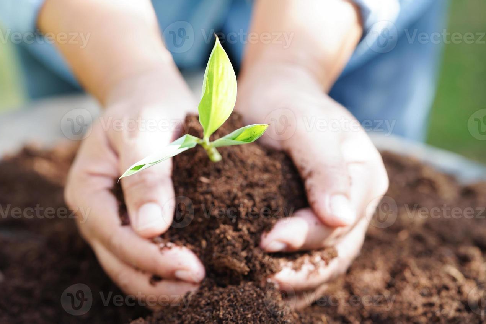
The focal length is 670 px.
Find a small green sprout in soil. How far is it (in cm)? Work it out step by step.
Location: (209, 116)
Edge pixels: (119, 179), (235, 75)
Size in the image = sqrt((235 - 119)^2 + (179 - 75)^2) = 156 px
Real size: about 9.0 cm
Depth = focal length * real size / size in the image = 670 * 9.0 / 156 = 38.7 cm
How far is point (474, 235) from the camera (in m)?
0.538
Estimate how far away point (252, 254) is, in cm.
40.3
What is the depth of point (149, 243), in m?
0.408
